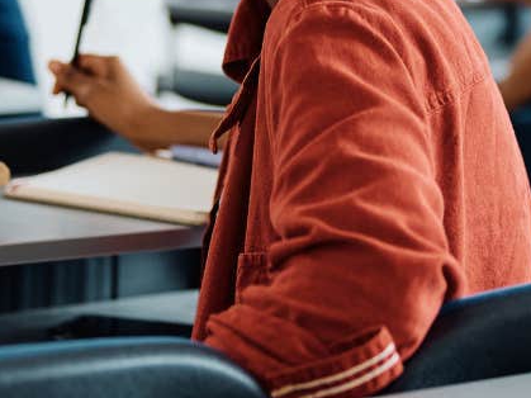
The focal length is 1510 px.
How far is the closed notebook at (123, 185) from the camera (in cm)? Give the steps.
Opposite edges: (11, 181), (211, 211)
Physical span ≈ 22.0 cm
Span in pixels = √((211 - 11)² + (211 - 181)²) = 202 px
Distance = focal length · physical span / span in pixels = 1510 · 22.0 / 202 = 164.5 cm
